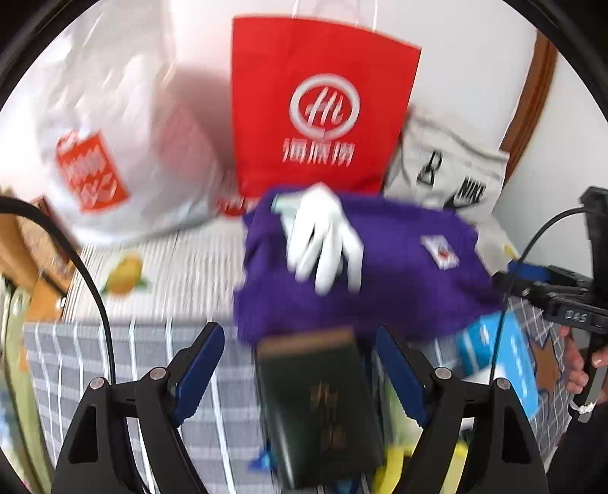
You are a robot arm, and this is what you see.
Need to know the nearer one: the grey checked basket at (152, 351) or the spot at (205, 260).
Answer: The grey checked basket at (152, 351).
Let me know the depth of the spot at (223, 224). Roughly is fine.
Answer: 311 mm.
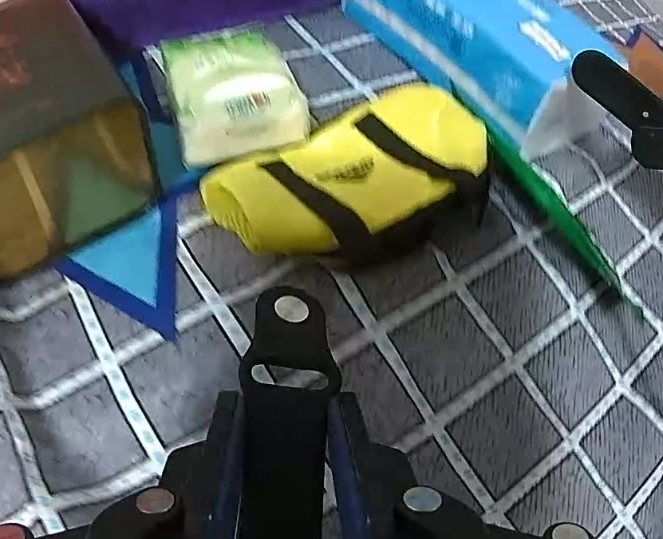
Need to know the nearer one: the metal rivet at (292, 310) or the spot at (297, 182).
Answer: The metal rivet at (292, 310).
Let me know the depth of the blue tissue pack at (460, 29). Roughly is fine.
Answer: 214 mm.
